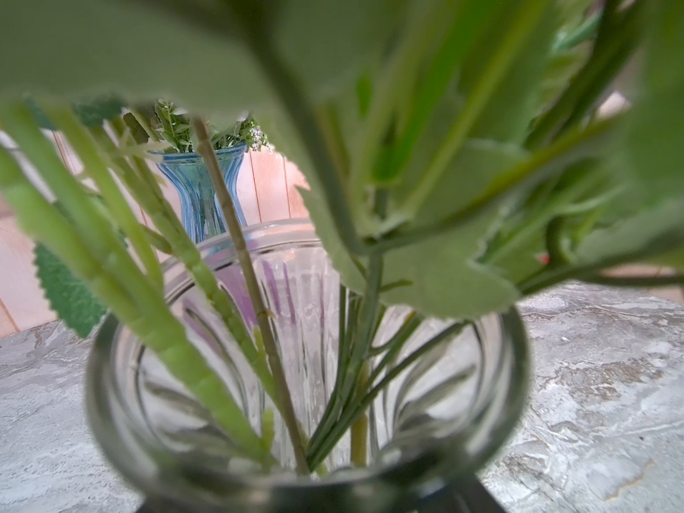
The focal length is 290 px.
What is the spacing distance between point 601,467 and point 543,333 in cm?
15.4

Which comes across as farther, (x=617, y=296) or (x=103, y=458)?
(x=617, y=296)

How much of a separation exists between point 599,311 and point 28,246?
0.80 m

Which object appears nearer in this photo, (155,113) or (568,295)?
(155,113)

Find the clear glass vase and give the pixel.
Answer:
(518, 369)

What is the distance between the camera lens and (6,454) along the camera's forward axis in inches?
9.10

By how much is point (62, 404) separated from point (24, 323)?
22.3 centimetres

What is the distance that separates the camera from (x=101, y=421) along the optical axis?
6.2cm

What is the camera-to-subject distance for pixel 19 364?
0.32 meters

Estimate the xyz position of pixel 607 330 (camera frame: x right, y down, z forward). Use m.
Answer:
(0.326, 0.086, 0.384)

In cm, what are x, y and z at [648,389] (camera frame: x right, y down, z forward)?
(30.3, 12.4, 31.1)

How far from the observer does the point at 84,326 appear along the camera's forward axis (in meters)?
0.07

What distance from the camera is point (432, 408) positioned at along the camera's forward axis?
0.09 meters

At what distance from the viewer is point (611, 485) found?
23.5cm

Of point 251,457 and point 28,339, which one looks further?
point 28,339

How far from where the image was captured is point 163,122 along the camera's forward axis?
245mm

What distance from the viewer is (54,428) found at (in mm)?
252

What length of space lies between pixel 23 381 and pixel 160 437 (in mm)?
414
